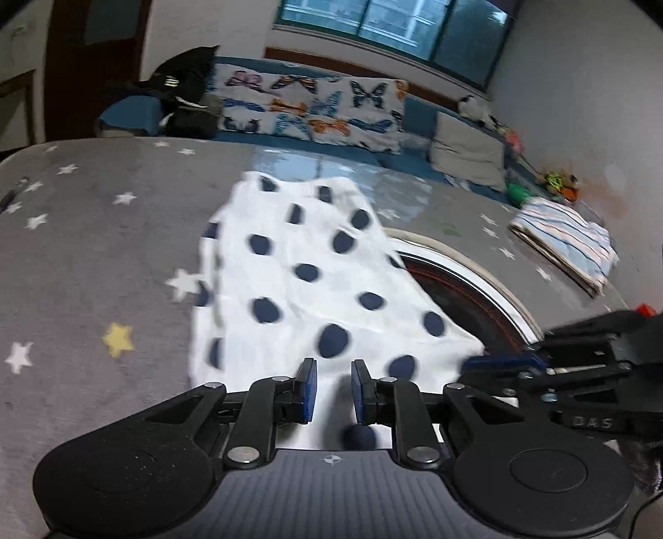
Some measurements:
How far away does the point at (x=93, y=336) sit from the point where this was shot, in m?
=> 0.140m
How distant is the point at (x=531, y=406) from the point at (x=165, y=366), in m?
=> 0.194m
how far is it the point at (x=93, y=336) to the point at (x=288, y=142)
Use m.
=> 1.408m
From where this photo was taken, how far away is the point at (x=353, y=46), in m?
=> 1.831m
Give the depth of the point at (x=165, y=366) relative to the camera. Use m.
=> 0.146m
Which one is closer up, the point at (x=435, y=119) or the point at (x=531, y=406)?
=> The point at (x=531, y=406)
